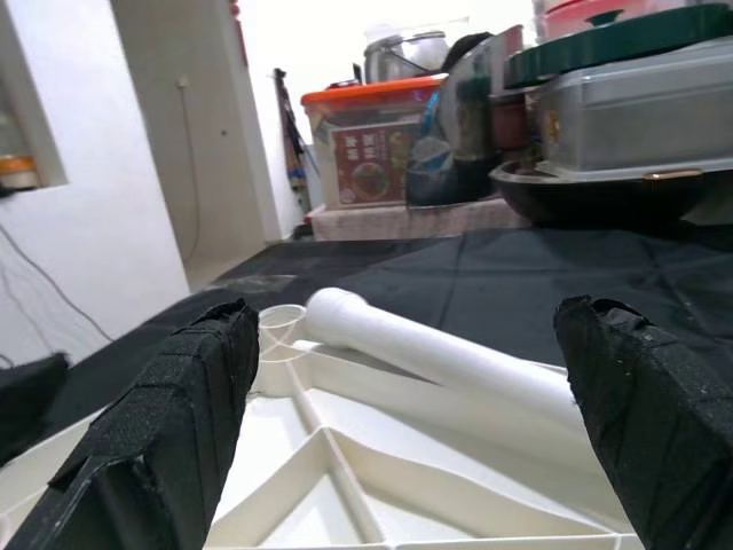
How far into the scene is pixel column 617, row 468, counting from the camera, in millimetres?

About 81 millimetres

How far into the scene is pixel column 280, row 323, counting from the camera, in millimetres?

About 443 millimetres

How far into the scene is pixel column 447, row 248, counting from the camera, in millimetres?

About 692 millimetres

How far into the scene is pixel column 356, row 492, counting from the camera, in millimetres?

About 234 millimetres

